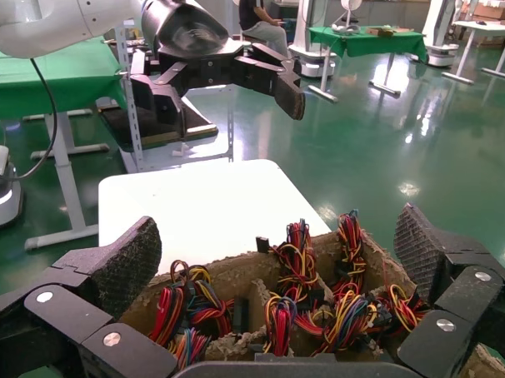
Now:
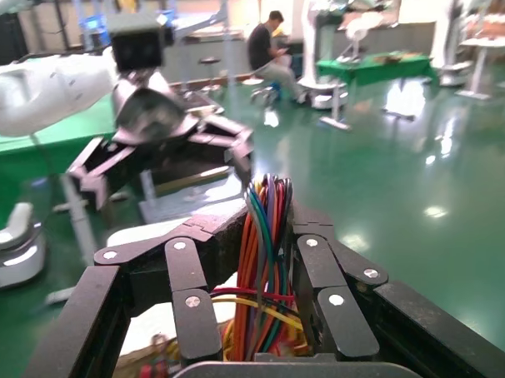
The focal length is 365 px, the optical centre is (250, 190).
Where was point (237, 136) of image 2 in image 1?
[280, 64]
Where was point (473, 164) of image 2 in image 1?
[451, 144]
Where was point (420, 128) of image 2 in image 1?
[403, 105]
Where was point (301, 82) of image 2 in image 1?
[291, 47]
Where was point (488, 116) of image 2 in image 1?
[468, 100]
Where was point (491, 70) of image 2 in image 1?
[476, 54]
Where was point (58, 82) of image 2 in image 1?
[75, 0]
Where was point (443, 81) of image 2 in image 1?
[431, 60]
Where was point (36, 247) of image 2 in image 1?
[12, 192]
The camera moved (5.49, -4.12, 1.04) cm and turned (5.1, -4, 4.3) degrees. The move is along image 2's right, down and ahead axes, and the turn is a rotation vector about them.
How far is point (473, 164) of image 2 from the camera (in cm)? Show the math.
In image 1: (451, 144)
Lens distortion: small
Corrected for the turn = (451, 144) rotated by (-5.1, 4, -4.3) degrees = (480, 159)
Disparity in x = 480 − 473 = 7 px, too small to triangulate
Depth by eye ≈ 265.8 cm
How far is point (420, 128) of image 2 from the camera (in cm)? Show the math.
In image 1: (403, 105)
Lens distortion: small
Corrected for the turn = (403, 105) rotated by (-5.1, 4, -4.3) degrees = (425, 124)
Disparity in x = 425 − 420 = 5 px, too small to triangulate
Depth by eye ≈ 336.0 cm
